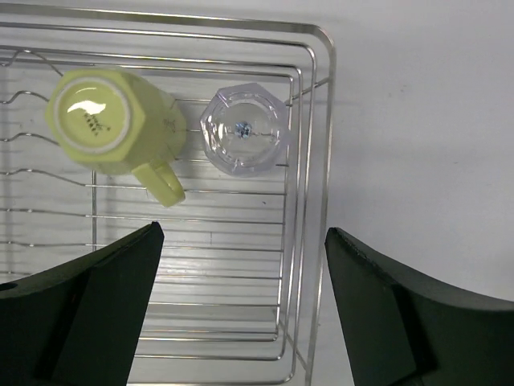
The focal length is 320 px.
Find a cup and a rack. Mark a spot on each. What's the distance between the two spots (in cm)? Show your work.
Cup: at (115, 124), depth ≈ 19.8 cm
Rack: at (230, 319), depth ≈ 36.0 cm
Offset in the image plane ≈ 19.7 cm
Depth offset = 36.0 - 19.8 = 16.2 cm
Distance = √(offset in the image plane² + depth offset²) = √(19.7² + 16.2²) = 25.5 cm
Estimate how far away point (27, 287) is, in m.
0.076
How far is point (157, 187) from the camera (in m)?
0.243
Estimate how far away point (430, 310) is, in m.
0.061
